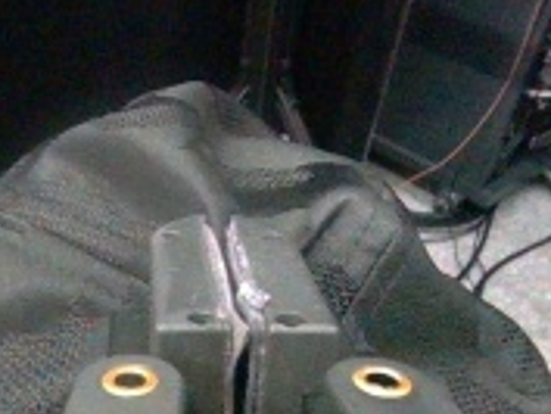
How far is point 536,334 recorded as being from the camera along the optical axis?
1458mm

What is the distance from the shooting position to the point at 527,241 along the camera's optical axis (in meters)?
1.713

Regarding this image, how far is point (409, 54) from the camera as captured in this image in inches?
62.84

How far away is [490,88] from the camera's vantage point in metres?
1.479

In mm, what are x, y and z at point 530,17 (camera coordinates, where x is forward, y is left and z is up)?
(1357, -451, 342)

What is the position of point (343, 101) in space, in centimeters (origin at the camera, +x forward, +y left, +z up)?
(165.8, -15.0, 24.5)

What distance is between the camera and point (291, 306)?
0.087 metres

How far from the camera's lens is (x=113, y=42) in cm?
127.6

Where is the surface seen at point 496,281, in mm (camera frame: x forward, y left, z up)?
(1574, -468, -166)

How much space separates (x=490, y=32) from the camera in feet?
4.686

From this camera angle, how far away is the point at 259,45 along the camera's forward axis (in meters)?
1.474

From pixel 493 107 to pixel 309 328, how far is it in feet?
4.885

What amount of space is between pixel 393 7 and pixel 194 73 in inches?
17.28

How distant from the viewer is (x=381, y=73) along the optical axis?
5.287 ft
